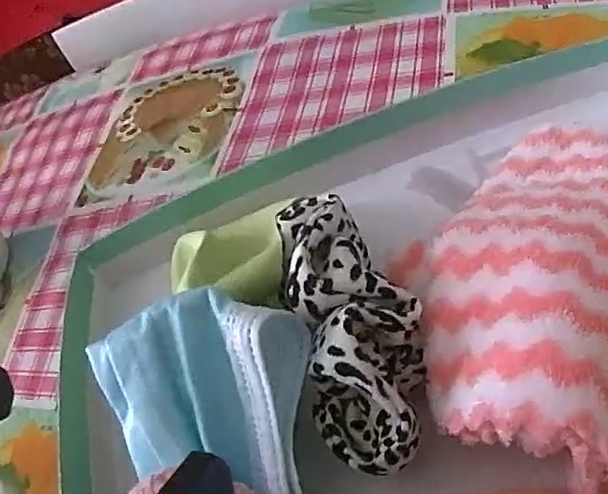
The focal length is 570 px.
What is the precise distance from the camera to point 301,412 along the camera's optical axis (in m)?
0.20

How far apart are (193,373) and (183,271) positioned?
0.172 ft

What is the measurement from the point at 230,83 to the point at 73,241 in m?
0.14

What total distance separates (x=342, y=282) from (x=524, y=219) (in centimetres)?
6.1

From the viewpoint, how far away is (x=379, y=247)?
0.24m

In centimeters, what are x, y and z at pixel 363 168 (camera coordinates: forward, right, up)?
(26.4, 2.7, 3.7)

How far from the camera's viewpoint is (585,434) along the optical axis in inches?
4.53

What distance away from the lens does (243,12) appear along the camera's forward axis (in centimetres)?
46.8

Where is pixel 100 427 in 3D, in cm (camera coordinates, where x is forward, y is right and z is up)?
(22.9, -9.3, -7.5)

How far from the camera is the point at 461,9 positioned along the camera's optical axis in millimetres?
330

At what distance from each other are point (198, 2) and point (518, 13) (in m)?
0.29

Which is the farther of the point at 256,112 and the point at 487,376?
the point at 256,112

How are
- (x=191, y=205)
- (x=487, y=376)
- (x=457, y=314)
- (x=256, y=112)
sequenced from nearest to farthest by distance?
(x=487, y=376)
(x=457, y=314)
(x=191, y=205)
(x=256, y=112)

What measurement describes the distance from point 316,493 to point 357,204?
0.13 m

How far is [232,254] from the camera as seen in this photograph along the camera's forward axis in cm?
20.2

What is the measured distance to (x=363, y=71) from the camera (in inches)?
12.78

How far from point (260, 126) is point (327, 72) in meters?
0.05

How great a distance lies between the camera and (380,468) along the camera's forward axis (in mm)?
153

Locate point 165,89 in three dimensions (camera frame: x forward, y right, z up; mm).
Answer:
(399, -106, 114)

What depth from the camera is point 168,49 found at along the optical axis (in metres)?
0.44

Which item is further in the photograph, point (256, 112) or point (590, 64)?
point (256, 112)

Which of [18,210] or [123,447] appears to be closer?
[123,447]

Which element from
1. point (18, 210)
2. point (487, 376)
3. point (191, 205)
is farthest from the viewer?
point (18, 210)
